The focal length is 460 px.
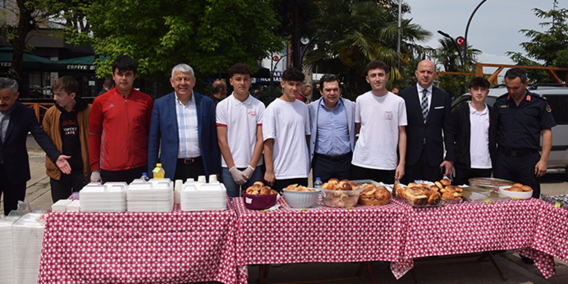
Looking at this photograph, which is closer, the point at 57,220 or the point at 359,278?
the point at 57,220

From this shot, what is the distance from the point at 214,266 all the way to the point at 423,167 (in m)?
2.49

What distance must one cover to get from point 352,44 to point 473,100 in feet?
47.8

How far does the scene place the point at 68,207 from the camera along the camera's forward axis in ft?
10.5

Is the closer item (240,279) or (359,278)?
(240,279)

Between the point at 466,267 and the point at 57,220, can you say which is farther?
the point at 466,267

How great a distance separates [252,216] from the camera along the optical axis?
3.31 meters

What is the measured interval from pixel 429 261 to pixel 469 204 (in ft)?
3.80

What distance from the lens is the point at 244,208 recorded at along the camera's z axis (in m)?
3.52

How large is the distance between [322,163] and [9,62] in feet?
69.2

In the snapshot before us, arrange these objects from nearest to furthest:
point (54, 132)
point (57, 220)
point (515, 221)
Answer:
1. point (57, 220)
2. point (515, 221)
3. point (54, 132)

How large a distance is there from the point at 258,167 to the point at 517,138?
2.71 m

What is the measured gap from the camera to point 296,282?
12.5ft

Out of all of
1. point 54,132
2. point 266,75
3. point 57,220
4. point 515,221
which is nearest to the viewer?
point 57,220

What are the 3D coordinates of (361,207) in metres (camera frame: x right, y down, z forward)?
(0.61, 0.51, 3.57)

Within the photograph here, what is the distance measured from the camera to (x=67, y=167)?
394cm

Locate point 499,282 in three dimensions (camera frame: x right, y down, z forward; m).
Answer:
(1.99, 1.30, 4.21)

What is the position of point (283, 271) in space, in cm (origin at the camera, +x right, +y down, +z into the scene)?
(-1, 126, 441)

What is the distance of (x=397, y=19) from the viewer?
22562 millimetres

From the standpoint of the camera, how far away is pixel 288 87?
434 centimetres

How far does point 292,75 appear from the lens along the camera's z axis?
4.29 metres

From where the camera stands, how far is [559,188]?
8859 millimetres

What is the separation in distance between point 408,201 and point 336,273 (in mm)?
1157
